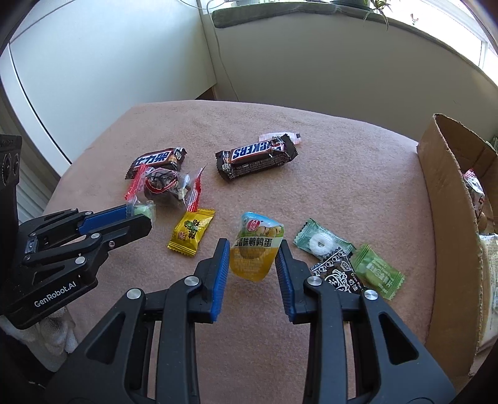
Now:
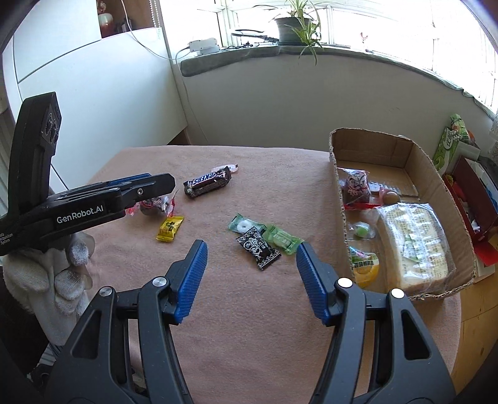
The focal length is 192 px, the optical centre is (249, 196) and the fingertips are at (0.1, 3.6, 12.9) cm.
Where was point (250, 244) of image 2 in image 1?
[335, 282]
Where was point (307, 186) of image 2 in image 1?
[401, 185]
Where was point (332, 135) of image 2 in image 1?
[435, 120]
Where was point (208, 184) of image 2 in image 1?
[258, 160]
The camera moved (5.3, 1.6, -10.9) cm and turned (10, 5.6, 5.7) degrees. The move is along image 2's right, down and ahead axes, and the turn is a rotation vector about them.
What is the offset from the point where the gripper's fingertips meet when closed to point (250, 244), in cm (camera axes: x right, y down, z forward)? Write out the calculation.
Same point in image 1: (335, 282)
Lens distortion: too large to triangulate
Estimated depth ≈ 21.4 cm
Right of the camera ≈ 0.1 cm
Down from the camera ≈ 5.5 cm
From the fingertips = (right, down, depth) − fingertips = (0.1, 5.5, 21.4) − (0.1, 3.6, 12.9) = (0.0, 1.9, 8.5) cm
Between the fingers? no
